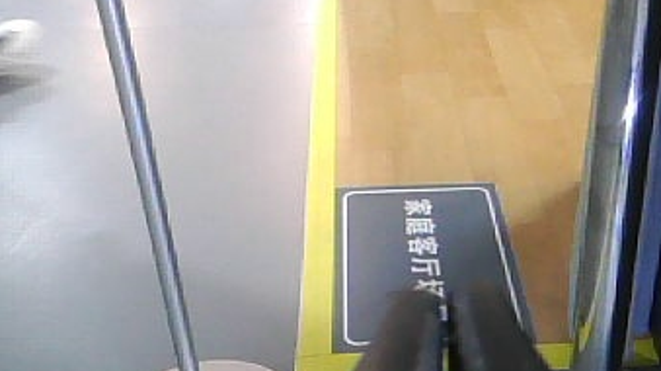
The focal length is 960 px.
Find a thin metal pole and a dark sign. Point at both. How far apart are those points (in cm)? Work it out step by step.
Thin metal pole: pixel (137, 139), depth: about 98.8 cm
Dark sign: pixel (435, 239), depth: about 167.2 cm
Difference in the image plane: about 35.9 cm
Depth difference = 167.2 - 98.8 = 68.4 cm
Total distance = sqrt(difference in the image plane^2 + depth difference^2) = sqrt(35.9^2 + 68.4^2) = 77.2 cm
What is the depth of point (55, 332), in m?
1.44
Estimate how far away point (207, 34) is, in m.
2.42
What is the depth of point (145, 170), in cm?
100.9
